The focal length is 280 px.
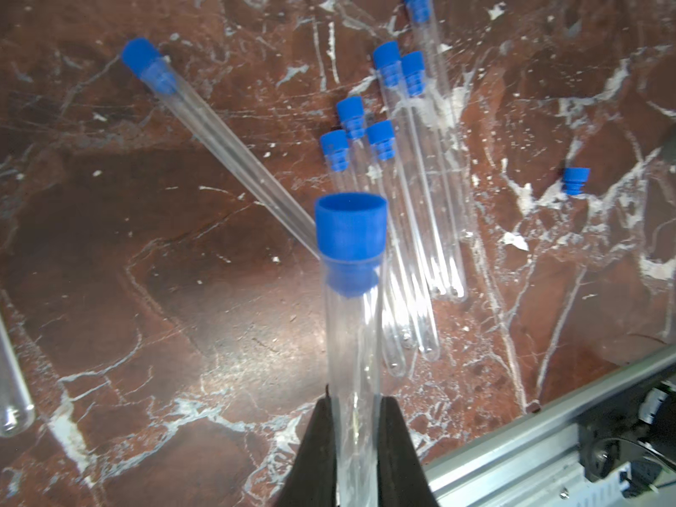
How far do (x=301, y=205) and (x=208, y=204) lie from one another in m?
0.052

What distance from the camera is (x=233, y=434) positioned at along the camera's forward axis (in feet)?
0.614

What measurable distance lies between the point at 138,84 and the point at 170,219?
0.214 feet

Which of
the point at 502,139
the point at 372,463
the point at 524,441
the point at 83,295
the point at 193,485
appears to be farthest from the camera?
the point at 524,441

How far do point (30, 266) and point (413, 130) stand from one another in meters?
0.223

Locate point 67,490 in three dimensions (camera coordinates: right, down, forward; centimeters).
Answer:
(-14.9, 12.3, 16.9)

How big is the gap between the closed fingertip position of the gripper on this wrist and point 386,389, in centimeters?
12.6

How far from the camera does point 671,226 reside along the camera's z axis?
0.268 meters

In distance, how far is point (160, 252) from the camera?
0.542 feet

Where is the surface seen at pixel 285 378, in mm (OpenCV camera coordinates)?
(-33, 77, 190)

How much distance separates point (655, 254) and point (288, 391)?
0.374 meters

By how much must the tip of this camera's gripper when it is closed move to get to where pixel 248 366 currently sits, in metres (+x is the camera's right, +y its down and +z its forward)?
(-0.063, 0.017, 0.089)

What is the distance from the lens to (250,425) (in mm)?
189

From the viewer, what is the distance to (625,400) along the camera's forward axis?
0.266 meters

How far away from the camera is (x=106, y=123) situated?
0.152 m

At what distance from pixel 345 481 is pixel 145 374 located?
14.9 centimetres

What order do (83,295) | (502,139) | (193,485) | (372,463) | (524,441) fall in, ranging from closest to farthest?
(372,463) → (83,295) → (193,485) → (502,139) → (524,441)

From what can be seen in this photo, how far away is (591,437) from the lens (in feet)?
0.851

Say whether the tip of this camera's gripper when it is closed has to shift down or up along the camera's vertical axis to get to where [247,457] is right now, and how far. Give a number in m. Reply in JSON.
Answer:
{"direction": "down", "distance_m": 0.075}

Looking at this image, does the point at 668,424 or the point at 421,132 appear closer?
the point at 421,132

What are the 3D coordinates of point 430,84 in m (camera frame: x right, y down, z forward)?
(0.063, -0.107, 0.188)

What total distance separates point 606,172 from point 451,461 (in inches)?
10.78

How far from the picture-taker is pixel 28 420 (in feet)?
0.525

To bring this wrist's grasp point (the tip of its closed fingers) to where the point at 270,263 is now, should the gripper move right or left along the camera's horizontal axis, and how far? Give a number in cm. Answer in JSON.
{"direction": "left", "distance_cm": 4.8}

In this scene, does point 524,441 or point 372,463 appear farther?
point 524,441

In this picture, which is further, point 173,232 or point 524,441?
point 524,441

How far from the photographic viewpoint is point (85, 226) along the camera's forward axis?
0.156 m
